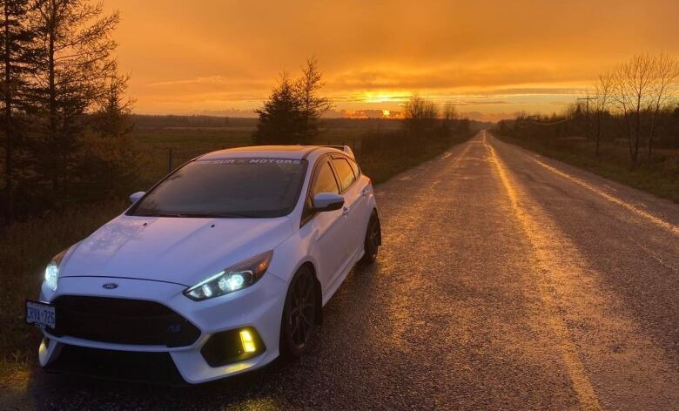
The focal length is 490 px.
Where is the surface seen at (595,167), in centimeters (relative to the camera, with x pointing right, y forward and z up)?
(1527, 2908, 226)

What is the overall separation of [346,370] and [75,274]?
1.96 metres

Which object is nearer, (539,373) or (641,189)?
(539,373)

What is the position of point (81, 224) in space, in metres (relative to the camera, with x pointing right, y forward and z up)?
(-4.22, 7.98, -0.31)

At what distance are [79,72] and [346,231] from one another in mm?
13008

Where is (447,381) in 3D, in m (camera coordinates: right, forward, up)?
(0.75, 3.40, -1.23)

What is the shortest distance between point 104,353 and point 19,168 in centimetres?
1304

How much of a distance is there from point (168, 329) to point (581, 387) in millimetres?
2747

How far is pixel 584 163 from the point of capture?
32562mm

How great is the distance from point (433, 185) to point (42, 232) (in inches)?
467

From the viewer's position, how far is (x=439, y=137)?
74.2 metres

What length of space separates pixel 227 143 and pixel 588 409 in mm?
57799

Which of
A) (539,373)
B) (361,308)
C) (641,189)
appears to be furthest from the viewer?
(641,189)

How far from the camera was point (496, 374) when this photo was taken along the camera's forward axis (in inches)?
138

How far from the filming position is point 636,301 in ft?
16.9

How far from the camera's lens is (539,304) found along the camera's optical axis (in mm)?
5016

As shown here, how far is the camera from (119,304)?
9.61 ft

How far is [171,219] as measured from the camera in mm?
3945

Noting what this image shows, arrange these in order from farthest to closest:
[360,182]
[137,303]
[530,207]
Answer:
[530,207]
[360,182]
[137,303]

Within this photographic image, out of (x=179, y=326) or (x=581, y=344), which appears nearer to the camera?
(x=179, y=326)

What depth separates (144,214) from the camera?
4211 millimetres

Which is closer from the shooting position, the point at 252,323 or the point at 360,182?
the point at 252,323

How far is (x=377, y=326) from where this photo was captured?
4.38 metres
